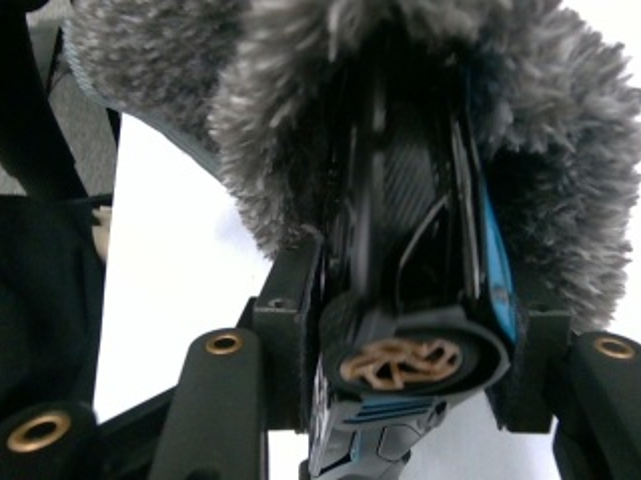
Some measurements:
> Compute the depth of the spot at pixel x=167, y=369 in camera coordinates. Answer in a sentence.
The distance from the camera to the spot at pixel x=167, y=369 is 18.7 centimetres.
> Depth-wise, how much farther is the spot at pixel x=135, y=61 than the tangled copper-coloured emblem located at x=401, y=363? Answer in a sentence.
From the camera, the spot at pixel x=135, y=61 is more distant than the tangled copper-coloured emblem located at x=401, y=363 by 5.0 centimetres.
> Depth reading at the spot at pixel x=95, y=253? Answer in a sentence.
The camera is separated from the spot at pixel x=95, y=253 by 31.0 centimetres.
> Which one is closer to the lens, the spot at pixel x=597, y=89 or the spot at pixel x=397, y=423, in this image? Answer in a sentence.
Measured from the camera, the closer of the spot at pixel x=597, y=89 and the spot at pixel x=397, y=423 is the spot at pixel x=597, y=89.
> Could you figure out which of the spot at pixel x=27, y=111 and the spot at pixel x=401, y=227 is farther away? Answer in a sentence.
When the spot at pixel x=27, y=111 and the spot at pixel x=401, y=227 are compared by camera distance, the farther is the spot at pixel x=27, y=111.
